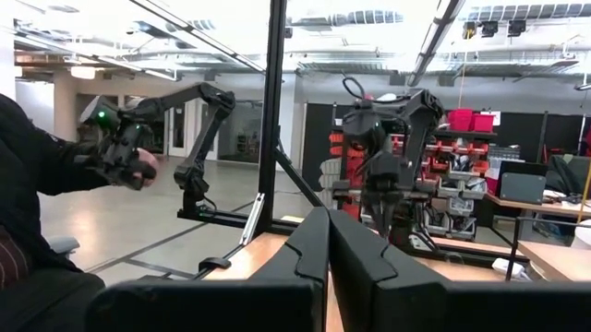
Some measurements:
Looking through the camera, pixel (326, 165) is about 9.8 feet away.
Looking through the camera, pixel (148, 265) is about 7.7 feet away.
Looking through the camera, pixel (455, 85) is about 13.7 feet away.
